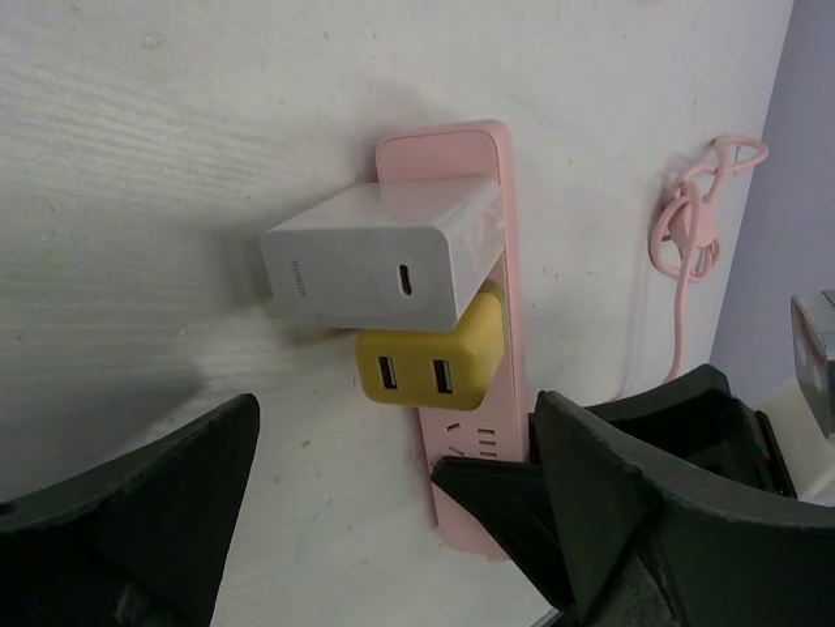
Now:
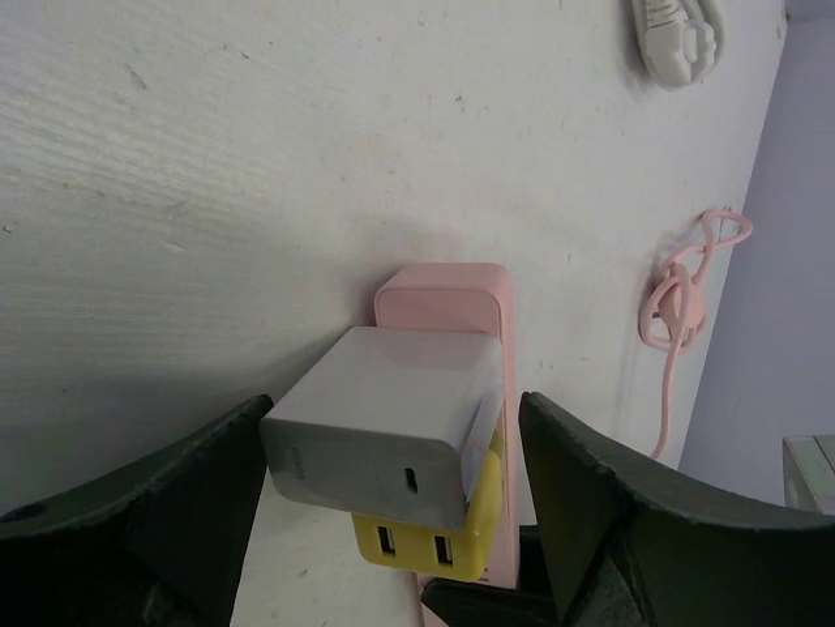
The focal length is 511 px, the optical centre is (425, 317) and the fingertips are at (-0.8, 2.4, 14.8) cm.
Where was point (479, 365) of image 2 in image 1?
[476, 195]
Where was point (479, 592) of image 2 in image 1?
[487, 465]
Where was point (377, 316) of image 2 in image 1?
[379, 171]
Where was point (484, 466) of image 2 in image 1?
[481, 299]
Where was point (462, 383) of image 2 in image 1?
[458, 203]
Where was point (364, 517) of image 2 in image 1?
[365, 343]
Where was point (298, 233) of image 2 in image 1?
[284, 85]
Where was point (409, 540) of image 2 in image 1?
[409, 368]
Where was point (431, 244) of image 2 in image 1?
[423, 119]
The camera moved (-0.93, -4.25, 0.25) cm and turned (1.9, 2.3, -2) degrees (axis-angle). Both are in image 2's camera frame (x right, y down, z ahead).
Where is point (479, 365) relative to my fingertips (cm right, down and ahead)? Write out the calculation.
In image 1: (476, 195)
Lens distortion: small
Corrected for the turn = (476, 195) rotated by (-1.9, -2.3, 2) degrees = (459, 215)
Shift in y = 215 - 365 = -150 px
Pixels from centre = 215 - 317 = -102 px
Depth = (focal length * move down - pixels from centre * move ahead) / shift = (511 * (-4.25) - (-102) * 0.25) / (-150) = (-2171.75 - (-25.5)) / (-150) = -2146.25 / (-150) = 14.3 cm
Right of the camera = (x - centre x) * depth / focal length = (479 - 425) * 14.3 / 511 = 1.5 cm
Down from the camera = (y - centre y) * depth / focal length = (365 - 317) * 14.3 / 511 = 1.3 cm
Offset = (right, down, depth) - fingertips = (1.5, 1.3, 14.3) - (-0.8, 2.4, 14.8) = (2.3, -1.1, -0.5) cm
Between the fingers? maybe
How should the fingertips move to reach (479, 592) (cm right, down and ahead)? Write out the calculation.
In image 1: (487, 465)
Lens distortion: small
Corrected for the turn = (487, 465) rotated by (-1.9, -2.3, 2) degrees = (461, 485)
Shift in y = 485 - 592 = -107 px
Pixels from centre = 485 - 317 = 168 px
Depth = (focal length * move down - pixels from centre * move ahead) / shift = (511 * (-4.25) - 168 * 0.25) / (-107) = (-2171.75 - 42) / (-107) = -2213.75 / (-107) = 20.7 cm
Right of the camera = (x - centre x) * depth / focal length = (479 - 425) * 20.7 / 511 = 2.2 cm
Down from the camera = (y - centre y) * depth / focal length = (592 - 317) * 20.7 / 511 = 11.1 cm
Offset = (right, down, depth) - fingertips = (2.2, 11.1, 20.7) - (-0.8, 2.4, 14.8) = (3.0, 8.7, 5.9) cm
Between the fingers? no
